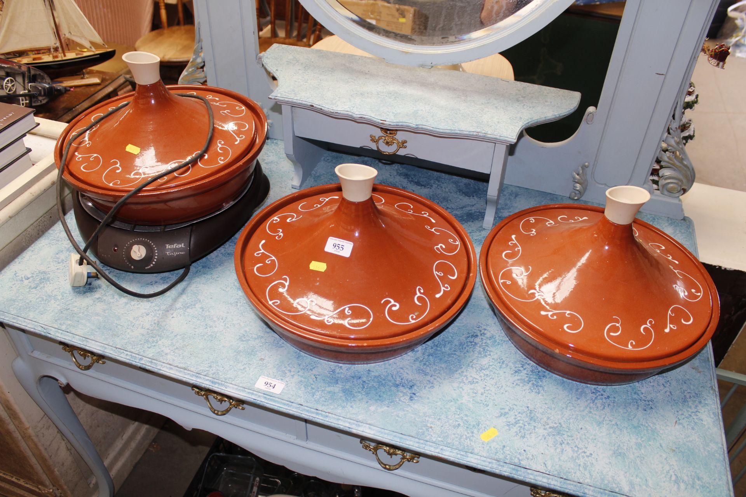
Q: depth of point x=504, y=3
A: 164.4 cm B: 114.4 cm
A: B
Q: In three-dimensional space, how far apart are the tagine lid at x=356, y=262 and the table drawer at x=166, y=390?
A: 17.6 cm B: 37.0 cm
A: B
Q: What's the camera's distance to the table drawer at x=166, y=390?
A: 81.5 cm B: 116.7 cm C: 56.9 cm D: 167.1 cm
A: B
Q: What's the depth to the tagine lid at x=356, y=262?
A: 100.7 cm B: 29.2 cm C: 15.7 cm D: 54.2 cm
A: A
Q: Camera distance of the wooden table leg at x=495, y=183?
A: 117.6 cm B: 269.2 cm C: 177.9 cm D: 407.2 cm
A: A
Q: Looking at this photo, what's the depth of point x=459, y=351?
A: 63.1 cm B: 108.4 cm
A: B
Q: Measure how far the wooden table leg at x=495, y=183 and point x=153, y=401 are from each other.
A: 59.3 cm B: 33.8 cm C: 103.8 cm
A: A
